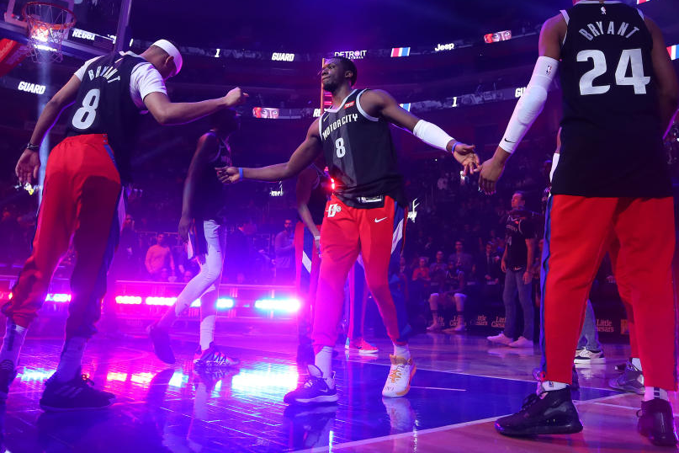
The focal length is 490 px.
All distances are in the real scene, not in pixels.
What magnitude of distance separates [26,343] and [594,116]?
616 centimetres

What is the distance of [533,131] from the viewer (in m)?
21.5

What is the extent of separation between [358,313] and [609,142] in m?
4.46

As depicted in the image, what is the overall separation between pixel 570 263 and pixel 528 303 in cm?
489

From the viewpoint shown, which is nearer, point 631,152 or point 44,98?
point 631,152

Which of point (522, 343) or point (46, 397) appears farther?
point (522, 343)

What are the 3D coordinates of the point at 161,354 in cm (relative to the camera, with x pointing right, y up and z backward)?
(-147, -105, -406)

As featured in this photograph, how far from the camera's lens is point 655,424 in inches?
79.0

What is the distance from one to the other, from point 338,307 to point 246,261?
10137 mm

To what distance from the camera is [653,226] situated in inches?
82.6

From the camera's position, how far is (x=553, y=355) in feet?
7.04

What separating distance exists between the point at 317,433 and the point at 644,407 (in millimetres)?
1372

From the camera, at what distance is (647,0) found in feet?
60.7

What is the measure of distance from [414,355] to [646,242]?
3812 millimetres

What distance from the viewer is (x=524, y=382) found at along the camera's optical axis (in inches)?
144

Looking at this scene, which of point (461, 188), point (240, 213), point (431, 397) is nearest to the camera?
point (431, 397)

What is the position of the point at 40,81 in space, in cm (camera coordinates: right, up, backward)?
(-1346, 654, -2179)

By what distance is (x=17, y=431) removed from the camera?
6.57ft

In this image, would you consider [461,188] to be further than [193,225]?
Yes

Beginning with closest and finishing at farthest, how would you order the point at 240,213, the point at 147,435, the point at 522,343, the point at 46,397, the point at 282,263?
the point at 147,435 < the point at 46,397 < the point at 522,343 < the point at 282,263 < the point at 240,213

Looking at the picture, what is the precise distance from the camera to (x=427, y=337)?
29.3 feet

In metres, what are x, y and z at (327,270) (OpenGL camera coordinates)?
(-0.07, -0.26, -2.93)

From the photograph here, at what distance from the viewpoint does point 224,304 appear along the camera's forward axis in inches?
375
